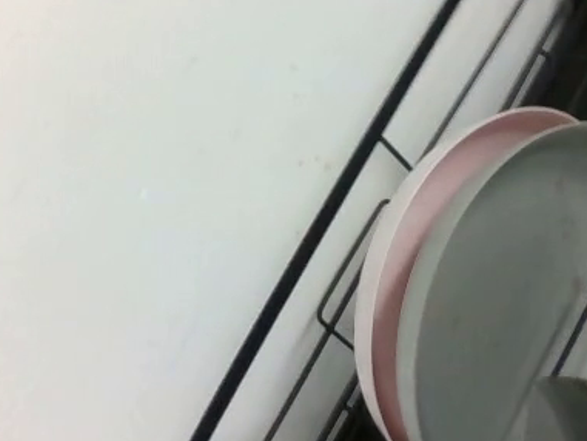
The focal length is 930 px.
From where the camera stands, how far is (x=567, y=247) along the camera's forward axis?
0.484 meters

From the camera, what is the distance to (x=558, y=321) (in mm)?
491

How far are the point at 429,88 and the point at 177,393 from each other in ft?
0.781

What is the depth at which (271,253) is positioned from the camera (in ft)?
1.774

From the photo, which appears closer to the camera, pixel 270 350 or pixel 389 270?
pixel 389 270

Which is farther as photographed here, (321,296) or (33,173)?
(321,296)

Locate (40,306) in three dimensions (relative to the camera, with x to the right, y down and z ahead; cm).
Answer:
(-12.4, 4.2, 45.6)

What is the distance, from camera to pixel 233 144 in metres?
0.506

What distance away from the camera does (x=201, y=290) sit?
1.695 ft

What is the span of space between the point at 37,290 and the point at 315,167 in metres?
0.177

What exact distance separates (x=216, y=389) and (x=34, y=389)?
114mm

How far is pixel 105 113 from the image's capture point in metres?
0.451

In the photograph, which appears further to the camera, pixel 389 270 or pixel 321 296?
pixel 321 296

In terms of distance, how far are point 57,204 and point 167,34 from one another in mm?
100

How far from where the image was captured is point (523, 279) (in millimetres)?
472

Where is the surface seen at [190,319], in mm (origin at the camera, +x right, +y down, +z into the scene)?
(-58, 56, 517)

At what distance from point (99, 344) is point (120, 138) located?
4.32 inches

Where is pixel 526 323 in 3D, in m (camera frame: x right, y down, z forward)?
(0.118, 0.052, 0.479)

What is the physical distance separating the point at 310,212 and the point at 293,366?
10.0 cm

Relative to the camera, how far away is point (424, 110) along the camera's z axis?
0.575 meters

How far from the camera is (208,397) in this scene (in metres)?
0.539
